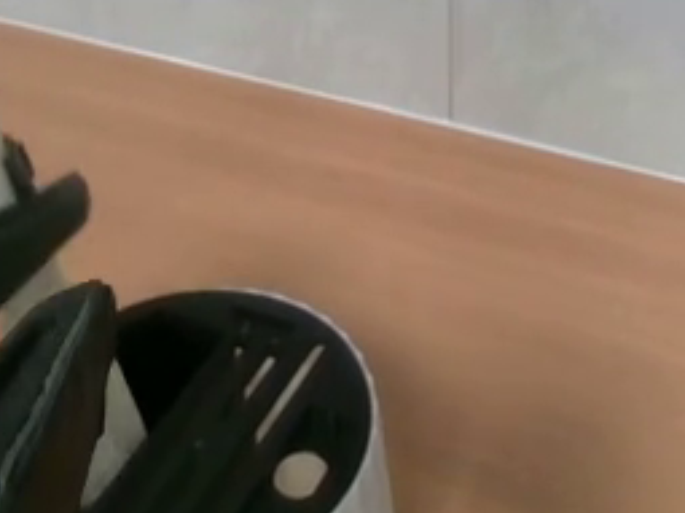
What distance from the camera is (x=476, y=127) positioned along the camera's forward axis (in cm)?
79.0

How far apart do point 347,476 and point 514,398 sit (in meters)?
0.30

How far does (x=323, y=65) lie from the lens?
2.765ft

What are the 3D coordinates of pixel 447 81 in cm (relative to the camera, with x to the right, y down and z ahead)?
(9.2, -15.0, 77.6)

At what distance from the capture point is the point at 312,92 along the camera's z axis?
871 millimetres

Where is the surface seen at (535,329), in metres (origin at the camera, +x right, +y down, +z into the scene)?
(0.143, 0.054, 0.642)

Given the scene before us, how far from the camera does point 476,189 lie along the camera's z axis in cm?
74.2

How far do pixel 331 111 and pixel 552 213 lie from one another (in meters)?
0.24

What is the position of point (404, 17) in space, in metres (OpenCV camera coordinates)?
(0.053, -0.200, 0.758)

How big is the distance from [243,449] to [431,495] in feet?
0.82

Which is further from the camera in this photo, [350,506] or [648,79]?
[648,79]

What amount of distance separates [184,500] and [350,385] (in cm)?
7.6

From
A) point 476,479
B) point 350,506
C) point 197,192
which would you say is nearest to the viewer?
point 350,506

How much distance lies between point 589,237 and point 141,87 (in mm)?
490

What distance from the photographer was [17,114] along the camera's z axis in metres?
0.93

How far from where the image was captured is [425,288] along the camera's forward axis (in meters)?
0.69

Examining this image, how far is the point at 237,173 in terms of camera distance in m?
0.82

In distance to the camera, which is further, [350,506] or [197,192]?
[197,192]

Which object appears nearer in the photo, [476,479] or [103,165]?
[476,479]

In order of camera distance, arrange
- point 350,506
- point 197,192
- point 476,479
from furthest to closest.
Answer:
point 197,192 > point 476,479 > point 350,506

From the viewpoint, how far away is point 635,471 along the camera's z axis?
541 millimetres

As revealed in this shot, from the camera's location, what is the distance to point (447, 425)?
586 mm

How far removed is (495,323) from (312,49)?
334 millimetres
